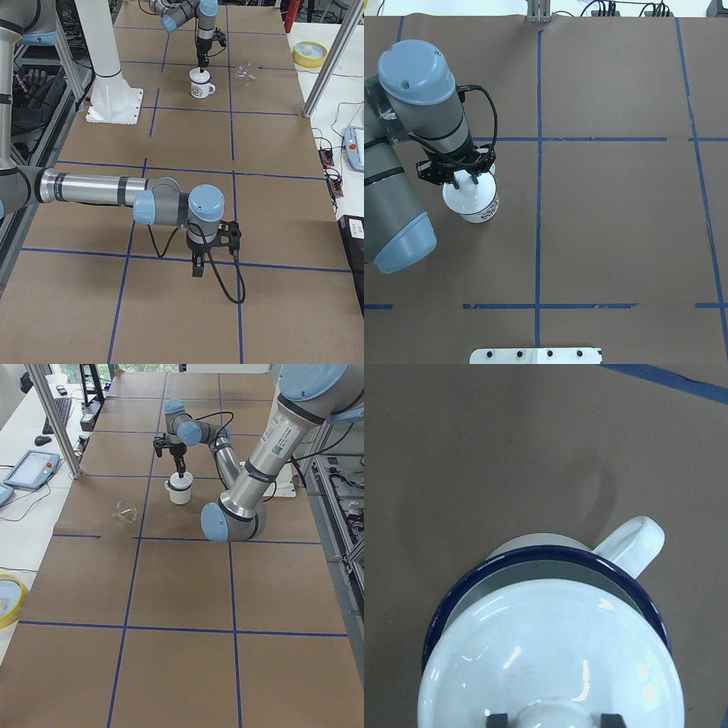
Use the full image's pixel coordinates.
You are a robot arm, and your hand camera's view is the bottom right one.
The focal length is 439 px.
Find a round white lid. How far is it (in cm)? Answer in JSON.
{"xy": [543, 653], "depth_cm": 14.5}
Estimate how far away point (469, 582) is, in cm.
18.9
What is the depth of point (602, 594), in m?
0.15
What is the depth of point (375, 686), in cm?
29.0
